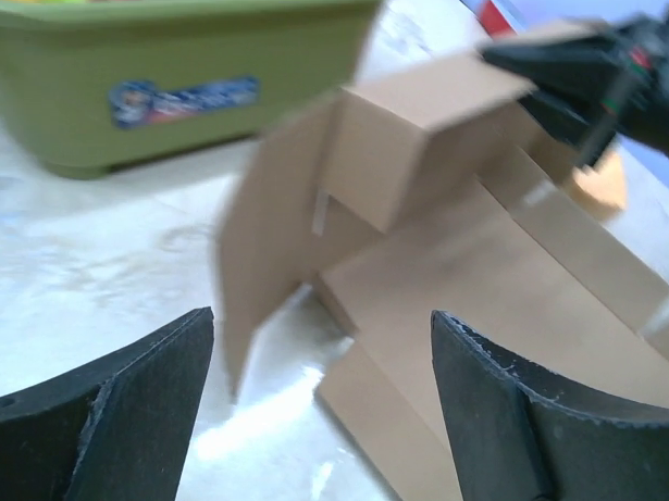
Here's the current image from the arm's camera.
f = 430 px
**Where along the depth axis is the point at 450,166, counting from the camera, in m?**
0.399 metres

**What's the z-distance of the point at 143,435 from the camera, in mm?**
96 millimetres

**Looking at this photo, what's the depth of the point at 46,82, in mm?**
283 millimetres

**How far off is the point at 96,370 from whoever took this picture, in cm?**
9.2 centimetres

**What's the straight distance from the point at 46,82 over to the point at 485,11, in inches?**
27.4 inches

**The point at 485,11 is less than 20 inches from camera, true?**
no

